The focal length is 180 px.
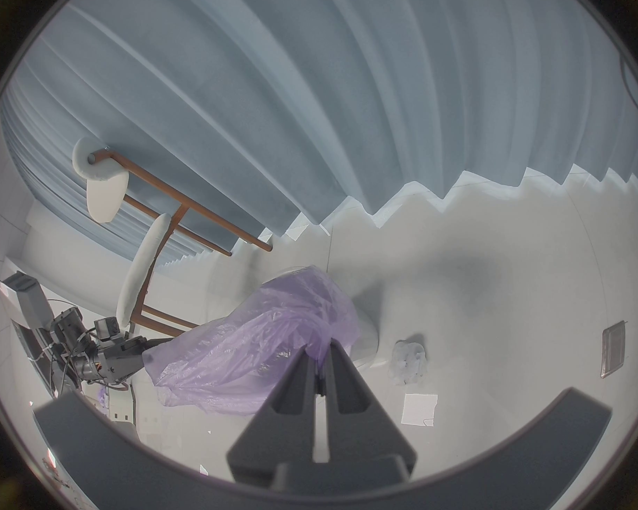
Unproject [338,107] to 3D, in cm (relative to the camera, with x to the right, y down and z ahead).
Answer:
(3.6, -28.1, 28.1)

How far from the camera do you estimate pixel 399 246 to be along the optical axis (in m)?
0.473

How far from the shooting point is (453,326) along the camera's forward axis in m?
0.323

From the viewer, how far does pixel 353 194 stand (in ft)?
1.753

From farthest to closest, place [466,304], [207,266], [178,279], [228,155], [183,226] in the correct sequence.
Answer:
[178,279] > [207,266] > [183,226] > [228,155] > [466,304]

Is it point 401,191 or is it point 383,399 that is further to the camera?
point 401,191

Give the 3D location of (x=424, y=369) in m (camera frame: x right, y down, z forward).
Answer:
(0.209, 0.228, 0.288)

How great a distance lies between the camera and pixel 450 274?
1.222ft

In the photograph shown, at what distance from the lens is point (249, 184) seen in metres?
0.536

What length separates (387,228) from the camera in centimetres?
51.1

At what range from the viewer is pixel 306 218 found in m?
0.716

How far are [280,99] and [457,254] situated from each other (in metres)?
0.565

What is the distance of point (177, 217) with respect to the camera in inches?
19.19

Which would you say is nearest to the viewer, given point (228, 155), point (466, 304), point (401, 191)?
point (466, 304)

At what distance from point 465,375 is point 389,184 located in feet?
1.676

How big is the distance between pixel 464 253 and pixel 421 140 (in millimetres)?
291

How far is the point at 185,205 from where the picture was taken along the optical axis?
0.482 metres

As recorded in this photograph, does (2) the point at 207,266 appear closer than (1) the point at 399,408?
No

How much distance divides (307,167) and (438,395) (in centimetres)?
64.4

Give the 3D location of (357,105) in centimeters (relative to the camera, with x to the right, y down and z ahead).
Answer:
(7.7, -30.2, 29.2)

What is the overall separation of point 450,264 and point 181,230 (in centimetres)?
105.3

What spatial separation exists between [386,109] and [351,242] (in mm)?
377

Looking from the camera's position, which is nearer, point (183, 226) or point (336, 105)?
point (336, 105)
